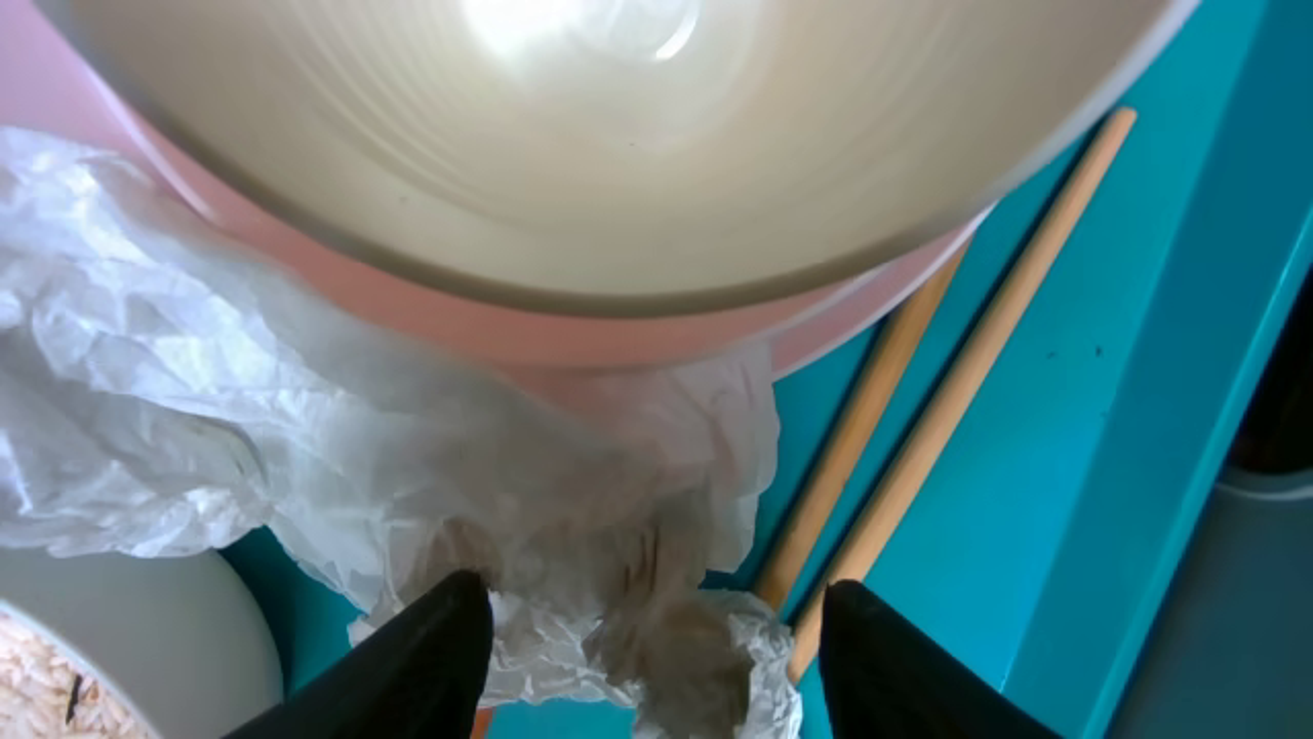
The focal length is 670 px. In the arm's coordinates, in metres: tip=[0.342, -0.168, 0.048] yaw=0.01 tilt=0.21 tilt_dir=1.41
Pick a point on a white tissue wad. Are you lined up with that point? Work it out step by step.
White tissue wad: pixel (216, 411)
Where the gripper would land: (645, 476)
Offset right in the image ≈ -0.059 m
Offset up in the image ≈ 0.029 m
Image right, in the arm's axes = (cos(yaw), sin(yaw)) = (cos(0.01), sin(0.01)) = (1.000, 0.010)
Image up, in the arm's axes = (-sin(yaw), cos(yaw)) = (-0.010, 1.000)
Move = offset right · image right + offset up · image up = -0.059 · (1.000, 0.010) + 0.029 · (-0.010, 1.000) = (-0.059, 0.028) m
Goal = tip + move = (0.342, -0.168) + (-0.059, 0.028) = (0.283, -0.140) m
Length of the move = √((-0.059)² + 0.028²) = 0.065 m
Lined up (within 0.02 m)? 0.065 ≥ 0.02, so no
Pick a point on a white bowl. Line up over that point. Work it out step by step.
White bowl: pixel (156, 623)
Where the gripper would land: (645, 476)
Offset right in the image ≈ -0.085 m
Offset up in the image ≈ -0.015 m
Image right, in the arm's axes = (cos(yaw), sin(yaw)) = (cos(0.01), sin(0.01)) = (1.000, 0.010)
Image up, in the arm's axes = (-sin(yaw), cos(yaw)) = (-0.010, 1.000)
Move = offset right · image right + offset up · image up = -0.085 · (1.000, 0.010) + (-0.015) · (-0.010, 1.000) = (-0.085, -0.016) m
Goal = tip + move = (0.342, -0.168) + (-0.085, -0.016) = (0.257, -0.184) m
Length of the move = √((-0.085)² + (-0.016)²) = 0.086 m
Already lined up (within 0.02 m)? 0.086 ≥ 0.02, so no
